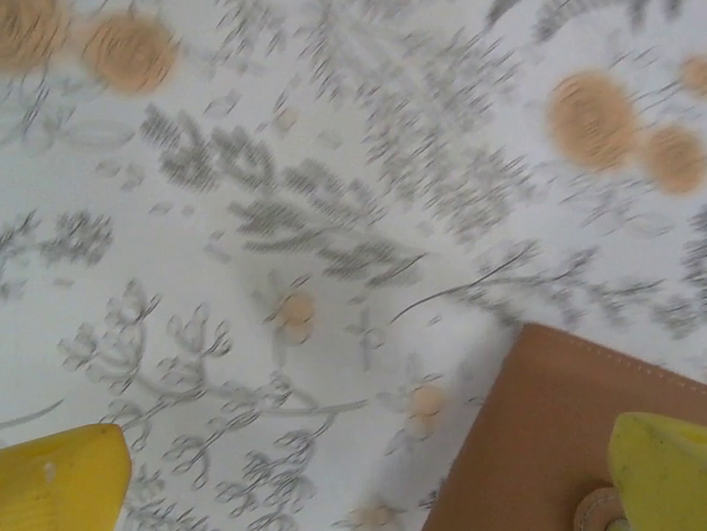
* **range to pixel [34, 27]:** 16.0 centimeters
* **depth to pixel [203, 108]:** 16.8 centimeters
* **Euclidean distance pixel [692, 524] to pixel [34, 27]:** 21.5 centimeters
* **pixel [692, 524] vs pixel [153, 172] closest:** pixel [692, 524]
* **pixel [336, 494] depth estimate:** 17.0 centimeters
